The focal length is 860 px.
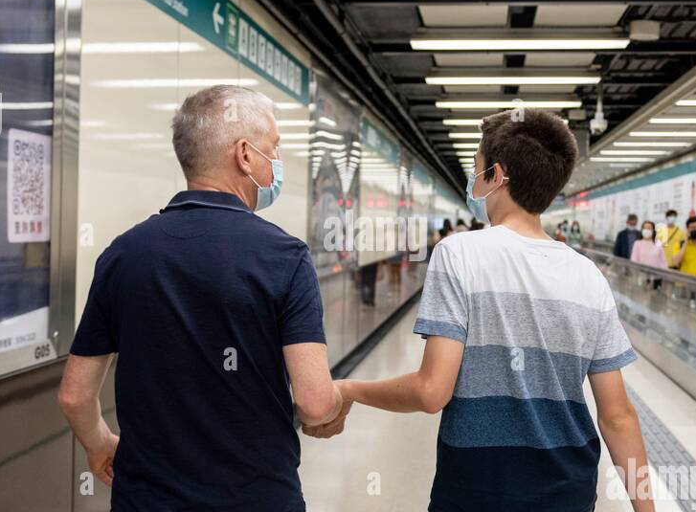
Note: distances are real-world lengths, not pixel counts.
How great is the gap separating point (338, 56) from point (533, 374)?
7.73 meters

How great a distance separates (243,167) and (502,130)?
613mm

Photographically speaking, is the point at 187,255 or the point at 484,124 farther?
the point at 484,124

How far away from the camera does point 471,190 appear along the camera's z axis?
220cm

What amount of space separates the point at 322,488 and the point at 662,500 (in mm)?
1986

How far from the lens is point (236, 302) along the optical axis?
154 cm

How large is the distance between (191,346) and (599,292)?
888 millimetres

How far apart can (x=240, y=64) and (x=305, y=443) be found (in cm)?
281

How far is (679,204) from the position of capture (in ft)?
67.5

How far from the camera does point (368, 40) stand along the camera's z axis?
30.0 feet

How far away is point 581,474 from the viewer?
71.1 inches

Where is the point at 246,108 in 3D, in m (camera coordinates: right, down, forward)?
(-0.20, -0.29, 1.72)

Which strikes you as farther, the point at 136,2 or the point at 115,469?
the point at 136,2

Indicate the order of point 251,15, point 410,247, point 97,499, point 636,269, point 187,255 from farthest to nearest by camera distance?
point 410,247
point 636,269
point 251,15
point 97,499
point 187,255

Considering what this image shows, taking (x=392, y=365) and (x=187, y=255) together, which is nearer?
(x=187, y=255)

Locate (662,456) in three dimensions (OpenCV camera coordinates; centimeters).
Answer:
(216, 138, 576)

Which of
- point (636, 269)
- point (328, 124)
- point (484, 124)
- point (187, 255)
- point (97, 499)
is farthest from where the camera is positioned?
point (636, 269)

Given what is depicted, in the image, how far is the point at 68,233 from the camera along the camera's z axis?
10.8 ft

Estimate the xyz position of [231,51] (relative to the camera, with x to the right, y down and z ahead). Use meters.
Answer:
(-0.72, -1.27, 5.39)

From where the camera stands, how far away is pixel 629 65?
37.6 feet

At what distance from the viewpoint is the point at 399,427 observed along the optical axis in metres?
6.61

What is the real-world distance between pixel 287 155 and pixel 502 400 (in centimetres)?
529

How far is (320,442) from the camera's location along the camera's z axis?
625 centimetres
